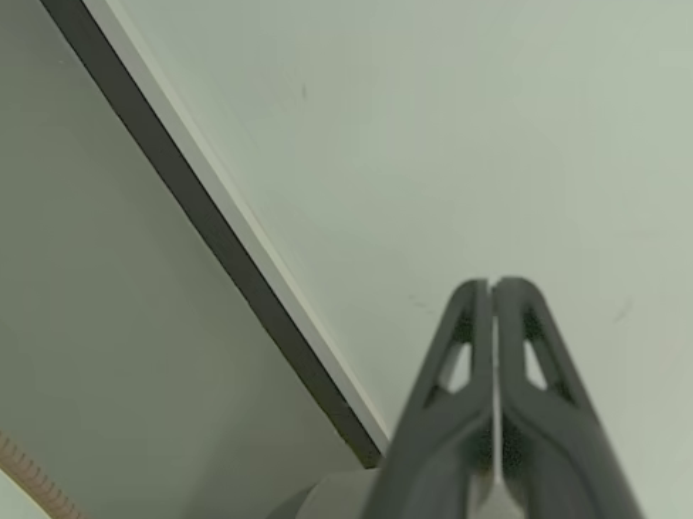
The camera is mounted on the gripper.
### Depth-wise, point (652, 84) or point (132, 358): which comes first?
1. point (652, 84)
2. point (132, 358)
1

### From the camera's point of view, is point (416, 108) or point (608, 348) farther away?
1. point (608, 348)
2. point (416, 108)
1

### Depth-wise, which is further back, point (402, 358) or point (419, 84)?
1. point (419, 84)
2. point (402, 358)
2

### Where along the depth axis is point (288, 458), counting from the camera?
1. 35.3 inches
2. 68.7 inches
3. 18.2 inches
1

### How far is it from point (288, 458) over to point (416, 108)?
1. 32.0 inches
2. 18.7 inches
2

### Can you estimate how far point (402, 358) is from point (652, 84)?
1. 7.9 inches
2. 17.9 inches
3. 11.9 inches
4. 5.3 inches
2

